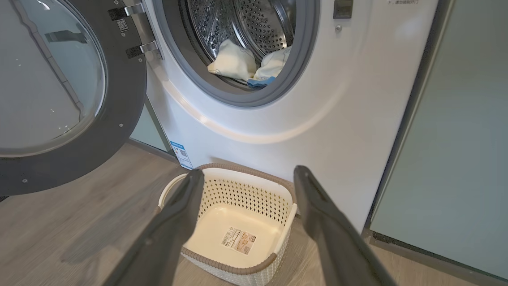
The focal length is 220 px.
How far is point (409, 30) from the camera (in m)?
0.230
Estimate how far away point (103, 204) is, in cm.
76.2
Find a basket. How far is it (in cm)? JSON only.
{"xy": [235, 246], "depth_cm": 55.1}
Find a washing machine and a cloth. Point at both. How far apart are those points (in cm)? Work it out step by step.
Washing machine: at (109, 44), depth ≈ 41.9 cm
Cloth: at (233, 64), depth ≈ 51.0 cm
Offset across the image ≈ 23.5 cm
Depth offset = 51.0 - 41.9 = 9.1 cm
Total distance = sqrt(offset across the image^2 + depth offset^2) = sqrt(23.5^2 + 9.1^2) = 25.2 cm
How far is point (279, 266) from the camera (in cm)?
50.6
